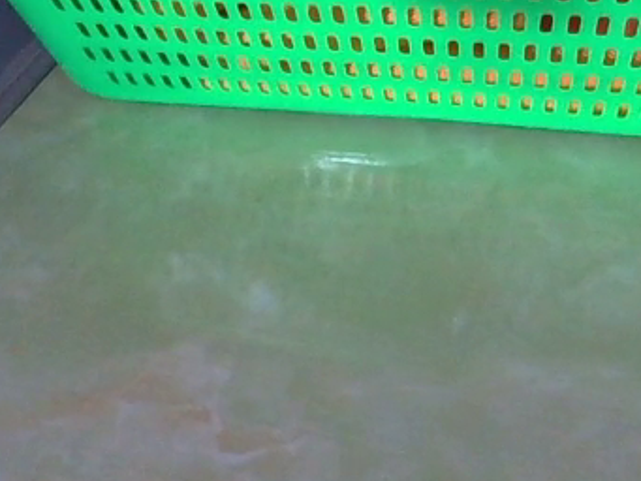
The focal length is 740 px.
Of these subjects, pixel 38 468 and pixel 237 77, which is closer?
pixel 38 468

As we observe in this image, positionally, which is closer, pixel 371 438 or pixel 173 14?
pixel 371 438

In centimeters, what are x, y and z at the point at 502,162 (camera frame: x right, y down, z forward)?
(6.0, -2.6, 24.0)

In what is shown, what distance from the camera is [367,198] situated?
23.7 cm

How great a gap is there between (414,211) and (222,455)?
0.304 feet

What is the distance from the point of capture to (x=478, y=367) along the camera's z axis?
0.194 meters

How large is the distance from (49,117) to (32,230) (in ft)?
0.196

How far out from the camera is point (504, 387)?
190mm

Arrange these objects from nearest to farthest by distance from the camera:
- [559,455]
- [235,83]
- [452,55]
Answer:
1. [559,455]
2. [452,55]
3. [235,83]

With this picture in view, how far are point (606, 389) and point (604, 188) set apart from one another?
7.0 centimetres

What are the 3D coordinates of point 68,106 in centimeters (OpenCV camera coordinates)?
(-9.9, -5.3, 29.0)

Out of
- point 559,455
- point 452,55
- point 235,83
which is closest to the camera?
point 559,455

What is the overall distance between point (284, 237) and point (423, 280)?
0.151 ft

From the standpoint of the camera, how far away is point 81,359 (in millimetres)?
213

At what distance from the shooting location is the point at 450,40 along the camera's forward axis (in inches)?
8.14

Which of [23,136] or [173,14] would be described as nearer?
[173,14]

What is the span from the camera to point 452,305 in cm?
20.7

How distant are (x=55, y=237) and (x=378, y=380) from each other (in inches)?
4.69

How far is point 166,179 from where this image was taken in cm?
25.6

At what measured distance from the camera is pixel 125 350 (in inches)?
8.36

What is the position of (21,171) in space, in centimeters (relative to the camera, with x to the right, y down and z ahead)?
(-10.8, -2.5, 26.9)

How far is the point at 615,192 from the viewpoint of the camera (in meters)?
0.225

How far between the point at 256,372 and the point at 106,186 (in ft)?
0.316
